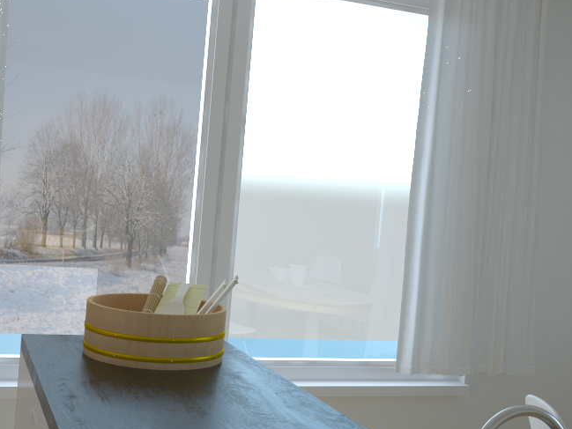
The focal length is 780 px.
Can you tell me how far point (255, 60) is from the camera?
361 cm

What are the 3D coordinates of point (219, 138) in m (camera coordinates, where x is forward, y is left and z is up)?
(3.52, 0.30, 0.34)

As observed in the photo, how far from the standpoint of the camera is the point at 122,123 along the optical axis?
3.38 metres

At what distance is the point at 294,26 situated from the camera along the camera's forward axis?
3.68m

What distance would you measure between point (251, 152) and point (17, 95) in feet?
3.54

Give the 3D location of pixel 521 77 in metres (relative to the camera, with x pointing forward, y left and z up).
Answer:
(4.01, -1.18, 0.69)

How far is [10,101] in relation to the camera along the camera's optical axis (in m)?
3.19

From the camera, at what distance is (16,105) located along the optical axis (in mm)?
3198

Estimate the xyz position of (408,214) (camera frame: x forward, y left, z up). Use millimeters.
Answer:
(3836, -590, 1)

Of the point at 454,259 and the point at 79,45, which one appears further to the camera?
the point at 454,259

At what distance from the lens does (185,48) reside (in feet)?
11.4

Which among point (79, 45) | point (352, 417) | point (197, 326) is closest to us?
point (197, 326)

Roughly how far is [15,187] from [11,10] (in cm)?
74

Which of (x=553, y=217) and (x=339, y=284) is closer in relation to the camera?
(x=339, y=284)

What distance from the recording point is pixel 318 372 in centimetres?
378

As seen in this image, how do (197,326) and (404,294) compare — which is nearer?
(197,326)

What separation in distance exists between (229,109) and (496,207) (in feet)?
4.74

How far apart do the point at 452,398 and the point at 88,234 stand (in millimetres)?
2005

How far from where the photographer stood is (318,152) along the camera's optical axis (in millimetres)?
3760

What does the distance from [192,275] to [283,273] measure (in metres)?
0.45

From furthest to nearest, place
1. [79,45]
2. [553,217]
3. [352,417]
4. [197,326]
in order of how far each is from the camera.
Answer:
[553,217]
[352,417]
[79,45]
[197,326]

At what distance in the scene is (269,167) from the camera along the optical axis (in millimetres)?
3663

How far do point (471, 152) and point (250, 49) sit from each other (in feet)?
3.92
